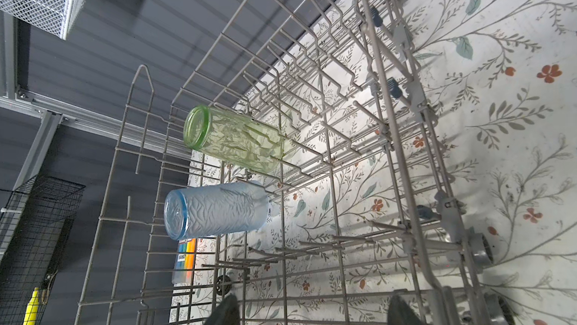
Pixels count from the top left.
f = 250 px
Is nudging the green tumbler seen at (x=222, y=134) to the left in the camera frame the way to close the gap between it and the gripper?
no
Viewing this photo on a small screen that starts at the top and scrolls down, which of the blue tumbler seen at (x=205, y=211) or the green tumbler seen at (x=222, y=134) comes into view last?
the blue tumbler
